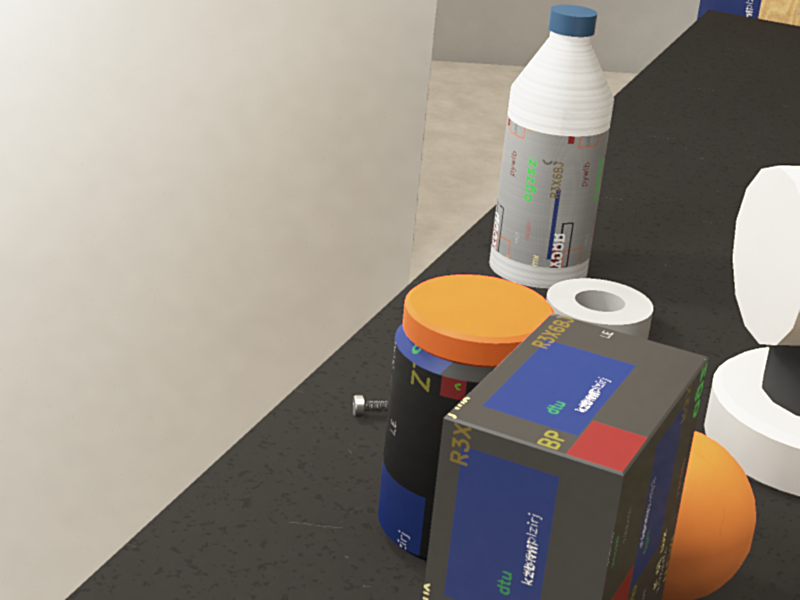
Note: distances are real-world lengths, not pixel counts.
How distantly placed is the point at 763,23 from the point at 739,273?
988 millimetres

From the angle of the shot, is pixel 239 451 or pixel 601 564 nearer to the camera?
pixel 601 564

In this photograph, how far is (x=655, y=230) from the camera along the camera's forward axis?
111.8 cm

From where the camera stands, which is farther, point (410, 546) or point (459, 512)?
point (410, 546)

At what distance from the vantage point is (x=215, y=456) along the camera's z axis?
1.623 metres

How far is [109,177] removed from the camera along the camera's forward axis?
1281 mm

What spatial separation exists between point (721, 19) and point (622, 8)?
85.19 inches

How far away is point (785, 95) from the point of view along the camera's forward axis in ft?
4.825

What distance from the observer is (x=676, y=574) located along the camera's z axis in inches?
25.93

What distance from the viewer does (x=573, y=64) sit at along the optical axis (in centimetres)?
95.5

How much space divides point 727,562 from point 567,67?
15.48 inches

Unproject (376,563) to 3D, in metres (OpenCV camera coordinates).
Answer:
(-0.011, 0.123, 0.705)

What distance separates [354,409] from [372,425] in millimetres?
14

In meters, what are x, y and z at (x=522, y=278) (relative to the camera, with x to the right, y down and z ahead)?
(0.082, -0.014, 1.006)

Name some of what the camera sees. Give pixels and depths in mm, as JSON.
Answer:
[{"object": "bottle", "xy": [553, 157], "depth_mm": 967}]

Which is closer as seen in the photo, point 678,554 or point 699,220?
point 678,554

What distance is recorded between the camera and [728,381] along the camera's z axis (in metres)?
0.828

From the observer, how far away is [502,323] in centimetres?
66.8
